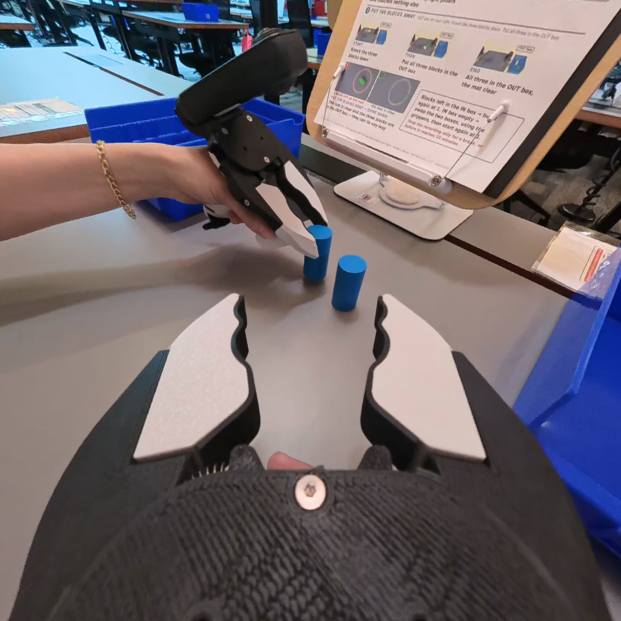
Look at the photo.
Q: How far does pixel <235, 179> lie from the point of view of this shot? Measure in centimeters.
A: ~23.0 cm
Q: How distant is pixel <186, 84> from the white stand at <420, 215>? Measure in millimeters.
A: ~984 mm
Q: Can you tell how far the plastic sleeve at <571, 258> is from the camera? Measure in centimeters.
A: ~40.0 cm
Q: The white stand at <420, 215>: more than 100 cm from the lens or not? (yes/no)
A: no
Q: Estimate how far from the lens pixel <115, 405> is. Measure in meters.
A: ~0.071 m
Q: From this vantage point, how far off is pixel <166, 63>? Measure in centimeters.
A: ~305.9 cm
